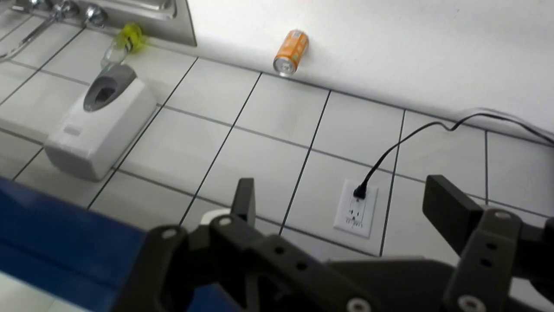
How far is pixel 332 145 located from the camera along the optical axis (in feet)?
2.458

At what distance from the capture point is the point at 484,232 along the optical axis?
3.97 inches

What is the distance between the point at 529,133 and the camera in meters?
0.745

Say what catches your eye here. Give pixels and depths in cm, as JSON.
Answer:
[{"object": "soap dispenser", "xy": [101, 125], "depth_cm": 65.7}]

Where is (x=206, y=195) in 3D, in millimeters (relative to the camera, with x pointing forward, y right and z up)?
(665, -153, -81)

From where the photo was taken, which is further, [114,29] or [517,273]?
[114,29]

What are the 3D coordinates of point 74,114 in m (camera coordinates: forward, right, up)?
(0.669, -0.431, 0.088)

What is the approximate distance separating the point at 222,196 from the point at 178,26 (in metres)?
0.513

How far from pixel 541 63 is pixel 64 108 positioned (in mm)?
1048

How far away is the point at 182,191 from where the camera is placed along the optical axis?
26.40 inches

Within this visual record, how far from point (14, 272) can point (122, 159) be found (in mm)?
463

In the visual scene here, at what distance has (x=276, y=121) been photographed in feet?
2.577

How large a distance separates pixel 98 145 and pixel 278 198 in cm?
38.0

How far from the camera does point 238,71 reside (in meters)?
0.887

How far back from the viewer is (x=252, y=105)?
0.815 metres

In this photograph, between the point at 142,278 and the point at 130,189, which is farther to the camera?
the point at 130,189

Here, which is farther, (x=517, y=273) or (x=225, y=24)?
(x=225, y=24)

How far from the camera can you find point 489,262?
8.6 cm
